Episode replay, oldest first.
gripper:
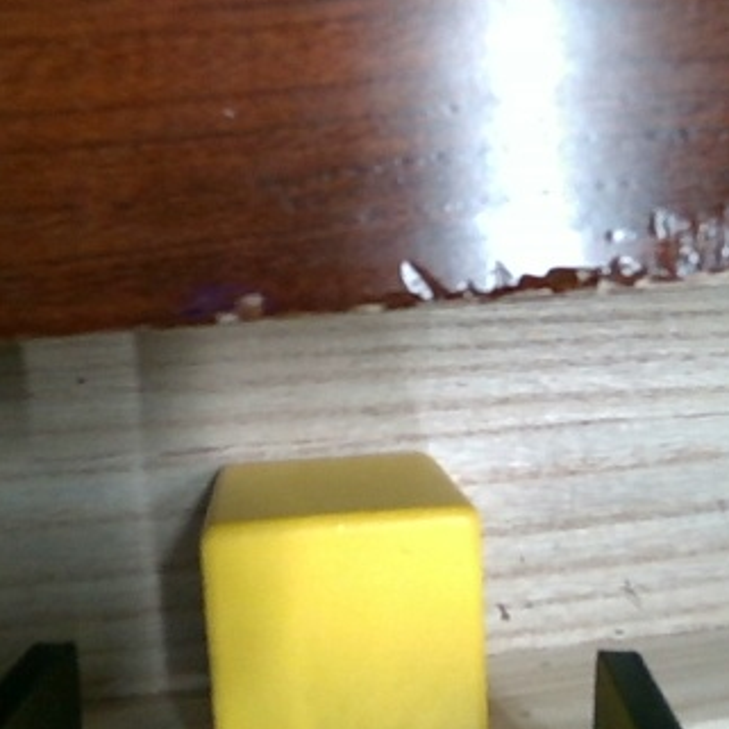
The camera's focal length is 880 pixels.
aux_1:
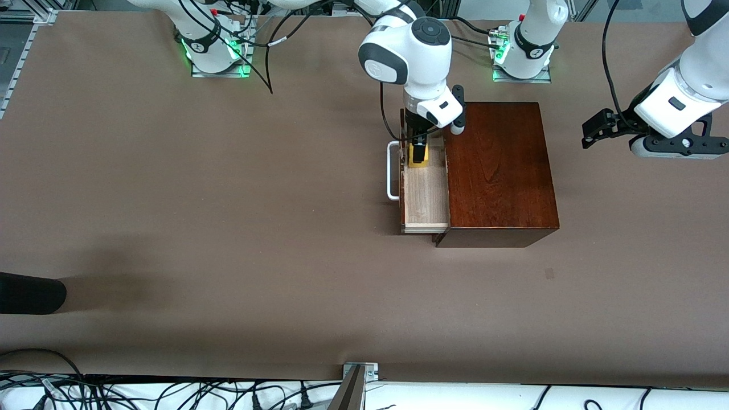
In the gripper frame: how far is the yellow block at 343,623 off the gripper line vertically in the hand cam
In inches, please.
Estimate: 0.6 inches up.
